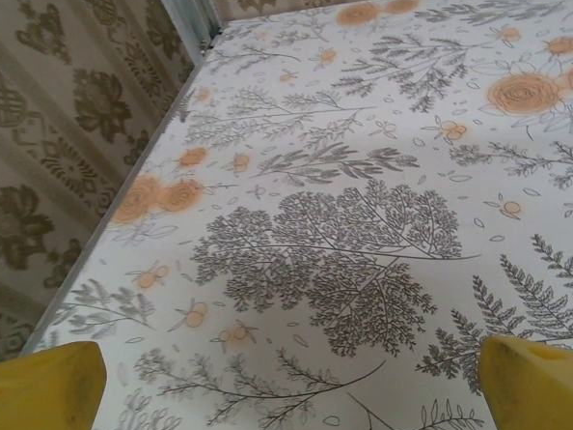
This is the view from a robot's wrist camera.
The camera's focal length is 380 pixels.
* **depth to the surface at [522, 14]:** 29 centimeters
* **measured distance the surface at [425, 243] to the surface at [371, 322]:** 5 centimeters
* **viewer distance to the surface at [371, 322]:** 18 centimeters
